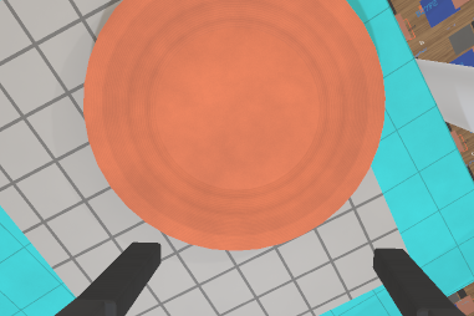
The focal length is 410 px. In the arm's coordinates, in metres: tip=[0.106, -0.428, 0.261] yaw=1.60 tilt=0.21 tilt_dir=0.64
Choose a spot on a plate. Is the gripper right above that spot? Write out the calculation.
Plate: pixel (234, 101)
Where the gripper would land: (238, 116)
Error right in the picture ≈ -0.004 m
Error up in the picture ≈ 0.013 m
Picture right, in the arm's axes = (cos(yaw), sin(yaw)) = (cos(1.60), sin(1.60)) = (-0.029, 1.000)
Picture up, in the arm's axes = (-sin(yaw), cos(yaw)) = (-1.000, -0.029)
Move = error right × picture right + error up × picture up = -0.004 × (-0.029, 1.000) + 0.013 × (-1.000, -0.029) = (-0.013, -0.004) m
Goal = tip + move = (0.106, -0.428) + (-0.013, -0.004) = (0.093, -0.432) m
Distance to move = √((-0.013)² + (-0.004)²) = 0.014 m
Lined up (within 0.02 m)? 0.014 < 0.02, so yes
